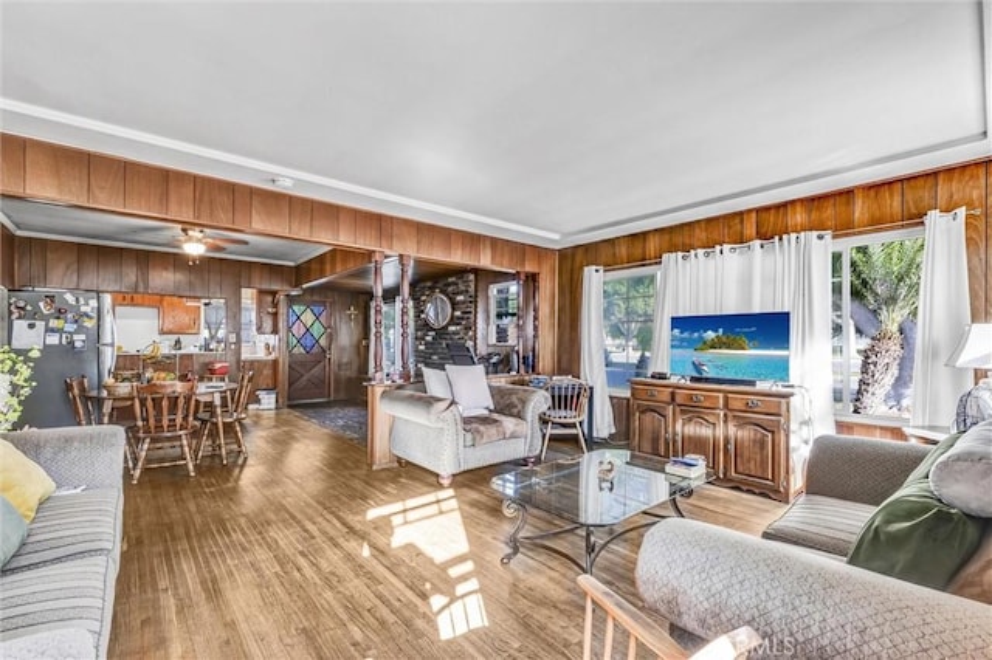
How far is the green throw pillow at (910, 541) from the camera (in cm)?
106.2
